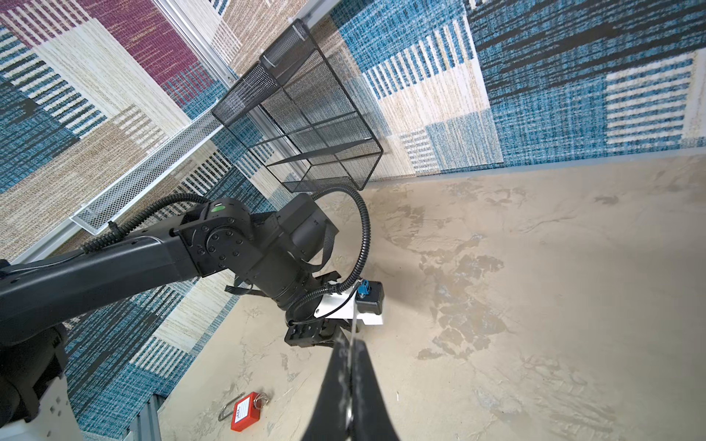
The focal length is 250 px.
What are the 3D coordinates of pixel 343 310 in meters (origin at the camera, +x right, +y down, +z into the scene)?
(-0.007, 0.111, 0.317)

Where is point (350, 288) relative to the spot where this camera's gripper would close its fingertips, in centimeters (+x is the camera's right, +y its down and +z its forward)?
(0.2, 3.3, 22.0)

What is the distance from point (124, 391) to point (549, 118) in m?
1.063

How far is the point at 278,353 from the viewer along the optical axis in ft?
1.612

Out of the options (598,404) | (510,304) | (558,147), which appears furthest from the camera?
(558,147)

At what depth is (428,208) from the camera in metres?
0.511

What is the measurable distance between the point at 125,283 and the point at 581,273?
0.497m

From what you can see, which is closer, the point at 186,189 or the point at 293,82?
the point at 293,82

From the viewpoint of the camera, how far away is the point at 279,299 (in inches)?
12.60

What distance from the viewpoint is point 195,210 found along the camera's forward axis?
0.924 ft

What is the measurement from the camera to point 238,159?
78.5 cm

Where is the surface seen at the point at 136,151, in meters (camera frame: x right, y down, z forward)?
(-0.532, -0.154, 0.620)

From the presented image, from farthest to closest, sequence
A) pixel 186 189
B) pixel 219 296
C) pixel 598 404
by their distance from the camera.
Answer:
pixel 219 296, pixel 186 189, pixel 598 404

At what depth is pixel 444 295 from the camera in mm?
372

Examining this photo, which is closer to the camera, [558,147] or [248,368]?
[558,147]

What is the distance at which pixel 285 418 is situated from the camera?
1.287 ft

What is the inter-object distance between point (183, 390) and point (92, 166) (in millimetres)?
533

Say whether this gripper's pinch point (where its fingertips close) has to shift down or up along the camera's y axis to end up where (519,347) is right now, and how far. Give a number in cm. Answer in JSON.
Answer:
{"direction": "down", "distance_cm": 8.8}

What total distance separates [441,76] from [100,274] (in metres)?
0.531

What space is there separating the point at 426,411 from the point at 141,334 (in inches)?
28.22

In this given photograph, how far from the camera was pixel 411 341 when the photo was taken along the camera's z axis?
1.169 ft

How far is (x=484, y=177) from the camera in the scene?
477 millimetres

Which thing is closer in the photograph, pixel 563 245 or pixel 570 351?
pixel 570 351

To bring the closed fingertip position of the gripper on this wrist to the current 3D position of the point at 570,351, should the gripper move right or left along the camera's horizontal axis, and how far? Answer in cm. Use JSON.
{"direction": "right", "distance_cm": 22.9}

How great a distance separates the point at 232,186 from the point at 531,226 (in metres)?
0.759

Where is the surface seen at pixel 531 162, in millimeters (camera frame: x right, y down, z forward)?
(338, -94, 459)

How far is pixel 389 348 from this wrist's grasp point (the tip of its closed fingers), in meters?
0.308
